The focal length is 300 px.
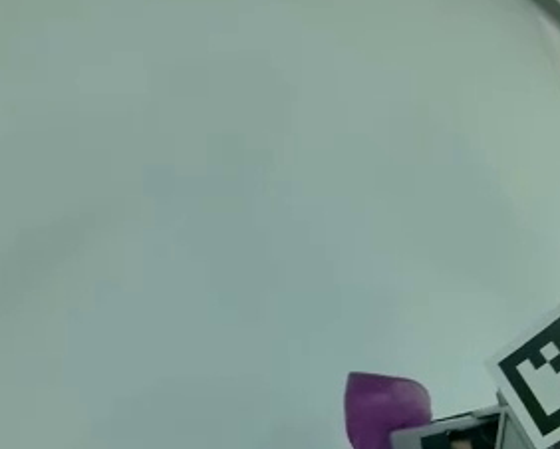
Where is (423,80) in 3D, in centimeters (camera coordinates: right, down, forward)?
(27.1, -30.5, 57.1)

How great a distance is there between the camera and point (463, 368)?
35.2 centimetres

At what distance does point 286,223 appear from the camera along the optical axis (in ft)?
1.27

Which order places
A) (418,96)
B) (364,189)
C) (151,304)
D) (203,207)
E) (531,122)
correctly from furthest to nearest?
1. (531,122)
2. (418,96)
3. (364,189)
4. (203,207)
5. (151,304)

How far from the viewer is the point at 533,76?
77.6 cm

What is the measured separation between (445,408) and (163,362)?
381mm

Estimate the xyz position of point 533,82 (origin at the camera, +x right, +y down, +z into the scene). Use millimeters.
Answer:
(741, -509, 756)

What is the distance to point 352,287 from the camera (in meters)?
0.37

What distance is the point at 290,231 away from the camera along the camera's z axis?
384 millimetres

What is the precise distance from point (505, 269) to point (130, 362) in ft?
1.93

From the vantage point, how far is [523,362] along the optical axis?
4.93 inches

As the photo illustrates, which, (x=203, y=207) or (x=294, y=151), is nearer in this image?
(x=203, y=207)

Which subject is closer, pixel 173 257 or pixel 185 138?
pixel 173 257

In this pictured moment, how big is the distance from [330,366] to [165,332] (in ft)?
0.64

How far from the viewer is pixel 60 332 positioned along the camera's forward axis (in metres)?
0.30

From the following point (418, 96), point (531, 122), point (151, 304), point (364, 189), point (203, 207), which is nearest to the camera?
point (151, 304)

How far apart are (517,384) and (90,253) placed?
0.42 m

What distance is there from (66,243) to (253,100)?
12.16 inches

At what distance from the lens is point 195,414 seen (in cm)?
28.2

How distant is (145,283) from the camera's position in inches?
13.05

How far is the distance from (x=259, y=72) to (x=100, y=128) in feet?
0.79

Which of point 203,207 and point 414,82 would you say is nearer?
point 203,207

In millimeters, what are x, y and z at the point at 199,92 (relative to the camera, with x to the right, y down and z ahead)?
(-117, -192, 448)
